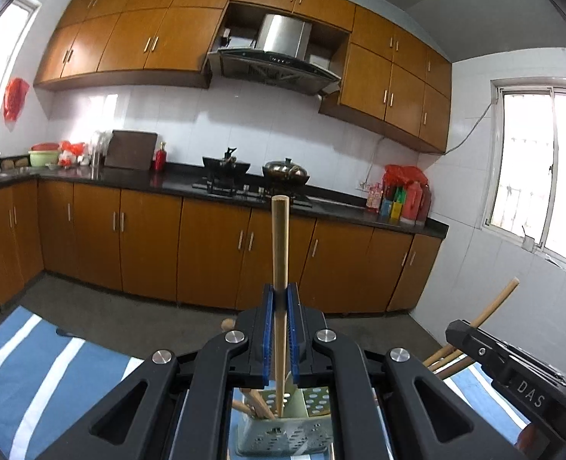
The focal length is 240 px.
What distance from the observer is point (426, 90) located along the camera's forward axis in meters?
1.481

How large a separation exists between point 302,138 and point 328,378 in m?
1.898

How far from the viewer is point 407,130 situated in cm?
155.5

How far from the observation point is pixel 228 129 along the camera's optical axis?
65.14 inches

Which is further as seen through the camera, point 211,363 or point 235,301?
point 235,301

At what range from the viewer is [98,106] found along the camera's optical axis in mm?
1334

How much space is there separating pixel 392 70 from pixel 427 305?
1.957m

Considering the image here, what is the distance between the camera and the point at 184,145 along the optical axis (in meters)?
1.615

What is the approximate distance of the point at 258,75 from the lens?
1.431m

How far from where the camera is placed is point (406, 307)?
1806 millimetres

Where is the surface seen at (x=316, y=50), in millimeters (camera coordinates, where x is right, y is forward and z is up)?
(291, 1582, 1530)

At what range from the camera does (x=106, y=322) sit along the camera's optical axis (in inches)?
39.97

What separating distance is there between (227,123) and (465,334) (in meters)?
1.848

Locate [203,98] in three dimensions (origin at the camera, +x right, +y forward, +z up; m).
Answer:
(-0.607, 1.542, 1.009)

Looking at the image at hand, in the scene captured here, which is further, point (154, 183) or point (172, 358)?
point (154, 183)

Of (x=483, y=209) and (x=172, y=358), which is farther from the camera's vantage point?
(x=483, y=209)

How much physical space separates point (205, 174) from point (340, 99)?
1116 mm

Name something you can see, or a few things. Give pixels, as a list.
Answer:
- blue-and-white cloth [51,368]
- pale green perforated utensil holder [281,437]
- dark counter [173,180]
